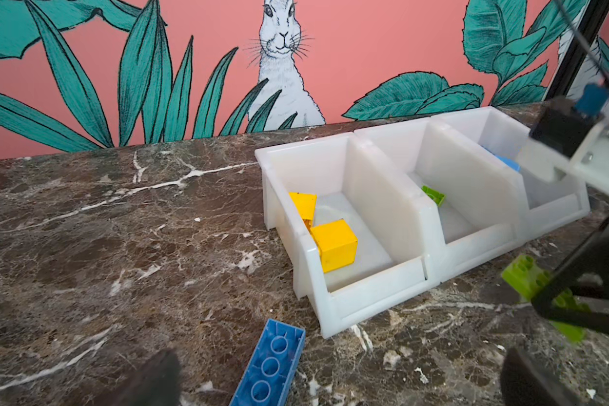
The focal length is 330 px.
Input: To move the lime green lego seen at x=523, y=275 to the centre of the picture, should it be slid left or right?
Output: left
Input: To close the gap between the small blue brick seen at x=260, y=396 and the lime green lego seen at x=523, y=275 by moving only the lime green lego seen at x=523, y=275, which way should the arm slide it in the image, right or left?
Output: left
